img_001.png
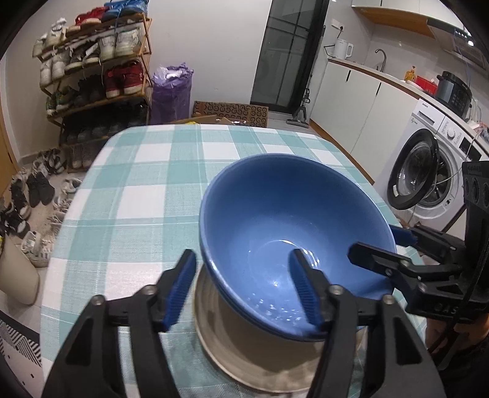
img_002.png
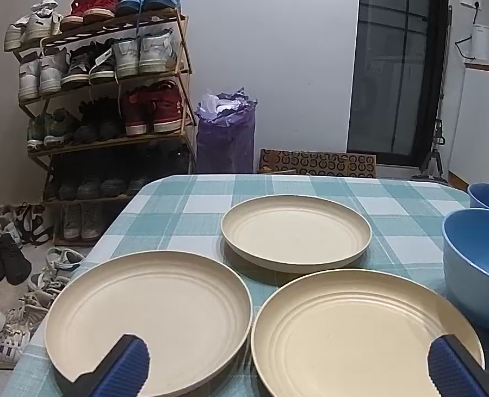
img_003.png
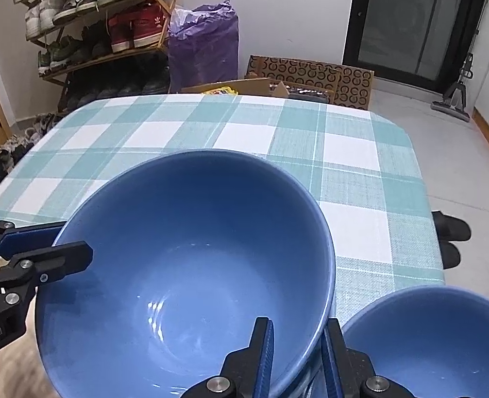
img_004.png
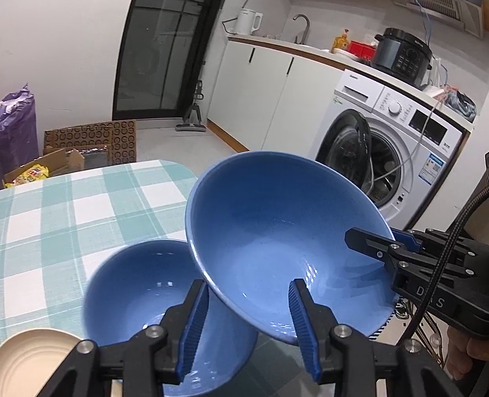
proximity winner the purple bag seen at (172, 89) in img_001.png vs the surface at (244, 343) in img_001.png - the surface at (244, 343) in img_001.png
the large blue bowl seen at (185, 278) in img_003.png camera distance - 0.21 m
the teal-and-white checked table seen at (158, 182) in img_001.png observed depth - 0.30 m
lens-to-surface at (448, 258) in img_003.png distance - 0.74 m
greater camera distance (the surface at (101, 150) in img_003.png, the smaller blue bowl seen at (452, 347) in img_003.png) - the surface at (101, 150) in img_003.png
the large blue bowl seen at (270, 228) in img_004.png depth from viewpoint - 0.23 m
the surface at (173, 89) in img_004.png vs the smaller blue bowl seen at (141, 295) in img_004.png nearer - the smaller blue bowl seen at (141, 295) in img_004.png
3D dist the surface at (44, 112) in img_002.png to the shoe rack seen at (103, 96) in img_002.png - 0.27 m
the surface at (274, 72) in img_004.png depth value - 1.40 m
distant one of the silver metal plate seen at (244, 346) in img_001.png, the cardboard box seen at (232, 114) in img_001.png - the cardboard box
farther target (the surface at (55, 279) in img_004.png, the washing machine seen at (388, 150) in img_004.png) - the washing machine seen at (388, 150) in img_004.png
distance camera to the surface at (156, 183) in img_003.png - 0.20 m
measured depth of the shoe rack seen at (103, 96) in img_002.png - 1.21 m
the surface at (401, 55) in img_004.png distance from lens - 0.77 m
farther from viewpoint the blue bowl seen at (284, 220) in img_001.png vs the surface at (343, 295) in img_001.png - the blue bowl seen at (284, 220) in img_001.png
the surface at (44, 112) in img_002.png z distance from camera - 1.16 m
